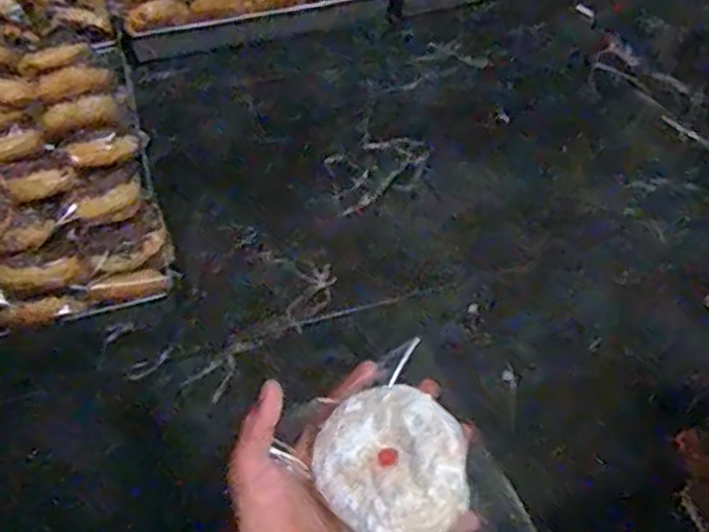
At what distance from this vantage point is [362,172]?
3.256 ft

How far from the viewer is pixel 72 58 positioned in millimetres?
862

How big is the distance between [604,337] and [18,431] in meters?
0.73

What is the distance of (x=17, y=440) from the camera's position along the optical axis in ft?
2.77

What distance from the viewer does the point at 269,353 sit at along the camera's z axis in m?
0.90

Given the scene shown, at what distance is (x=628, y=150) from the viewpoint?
1.06 meters

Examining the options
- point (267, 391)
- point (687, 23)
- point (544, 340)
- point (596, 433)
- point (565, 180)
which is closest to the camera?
point (267, 391)

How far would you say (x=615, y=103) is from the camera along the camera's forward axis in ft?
3.61

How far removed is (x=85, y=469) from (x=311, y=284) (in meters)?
0.36

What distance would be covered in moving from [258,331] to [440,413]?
1.700 ft

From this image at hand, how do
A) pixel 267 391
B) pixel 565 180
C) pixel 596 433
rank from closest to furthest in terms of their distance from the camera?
pixel 267 391
pixel 596 433
pixel 565 180

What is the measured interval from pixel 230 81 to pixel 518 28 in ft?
1.52

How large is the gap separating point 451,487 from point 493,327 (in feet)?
1.80

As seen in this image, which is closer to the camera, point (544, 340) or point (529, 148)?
point (544, 340)

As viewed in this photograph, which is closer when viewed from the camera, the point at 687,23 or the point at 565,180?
the point at 565,180

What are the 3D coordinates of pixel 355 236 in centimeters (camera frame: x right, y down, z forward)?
(0.0, -3.9, 94.6)

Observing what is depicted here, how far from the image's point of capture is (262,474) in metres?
0.40

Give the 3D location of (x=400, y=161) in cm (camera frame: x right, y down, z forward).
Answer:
(6.3, -14.7, 100.6)

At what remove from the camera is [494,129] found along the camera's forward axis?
1063 millimetres

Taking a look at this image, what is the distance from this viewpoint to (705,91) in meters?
1.11

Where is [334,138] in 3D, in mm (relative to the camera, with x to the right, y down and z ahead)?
(-30, -183, 1022)

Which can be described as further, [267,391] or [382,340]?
[382,340]

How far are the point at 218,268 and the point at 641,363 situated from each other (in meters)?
0.53
